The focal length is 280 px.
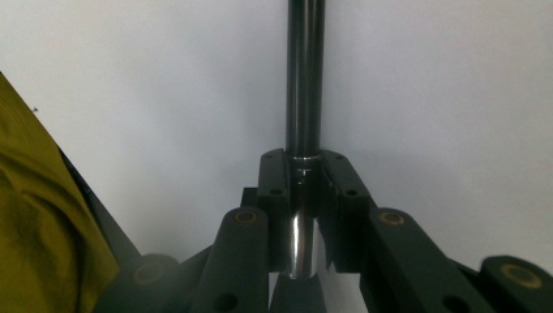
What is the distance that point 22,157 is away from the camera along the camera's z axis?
0.223m

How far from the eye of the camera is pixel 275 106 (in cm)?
11.0

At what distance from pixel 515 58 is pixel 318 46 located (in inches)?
2.67

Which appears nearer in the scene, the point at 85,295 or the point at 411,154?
the point at 411,154

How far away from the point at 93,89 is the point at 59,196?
0.153 meters

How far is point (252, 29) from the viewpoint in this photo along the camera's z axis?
0.106 meters

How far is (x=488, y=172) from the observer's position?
0.100 m

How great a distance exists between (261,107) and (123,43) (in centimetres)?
6.5

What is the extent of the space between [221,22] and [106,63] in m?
0.054

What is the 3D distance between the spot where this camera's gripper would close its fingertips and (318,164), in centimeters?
2.6

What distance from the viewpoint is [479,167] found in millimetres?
100

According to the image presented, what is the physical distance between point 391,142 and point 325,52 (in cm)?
4.1

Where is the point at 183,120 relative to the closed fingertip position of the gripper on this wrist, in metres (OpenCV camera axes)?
(-0.048, -0.021, 0.006)

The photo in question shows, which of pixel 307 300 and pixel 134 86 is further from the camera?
pixel 134 86

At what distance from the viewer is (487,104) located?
96 millimetres

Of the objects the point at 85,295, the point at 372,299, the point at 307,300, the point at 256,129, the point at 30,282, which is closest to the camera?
the point at 372,299

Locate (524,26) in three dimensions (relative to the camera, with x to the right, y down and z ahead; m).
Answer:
(0.079, -0.041, 0.090)

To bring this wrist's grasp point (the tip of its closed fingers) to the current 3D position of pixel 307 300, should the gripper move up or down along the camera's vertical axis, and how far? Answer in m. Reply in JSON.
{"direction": "down", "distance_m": 0.039}

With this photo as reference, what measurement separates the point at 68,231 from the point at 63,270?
0.097ft

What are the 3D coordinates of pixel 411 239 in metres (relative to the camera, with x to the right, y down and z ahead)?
(0.029, 0.018, 0.061)

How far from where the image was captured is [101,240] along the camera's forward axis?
0.231 metres

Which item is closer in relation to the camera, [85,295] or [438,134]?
[438,134]

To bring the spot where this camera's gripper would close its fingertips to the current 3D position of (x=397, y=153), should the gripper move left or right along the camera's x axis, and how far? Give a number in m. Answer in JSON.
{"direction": "right", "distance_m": 0.036}

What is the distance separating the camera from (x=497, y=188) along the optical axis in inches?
3.95

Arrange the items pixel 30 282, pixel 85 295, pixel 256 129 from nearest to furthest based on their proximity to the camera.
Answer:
pixel 256 129, pixel 30 282, pixel 85 295

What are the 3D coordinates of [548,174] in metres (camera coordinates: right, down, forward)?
(0.093, 0.006, 0.096)

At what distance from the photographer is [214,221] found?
0.412ft
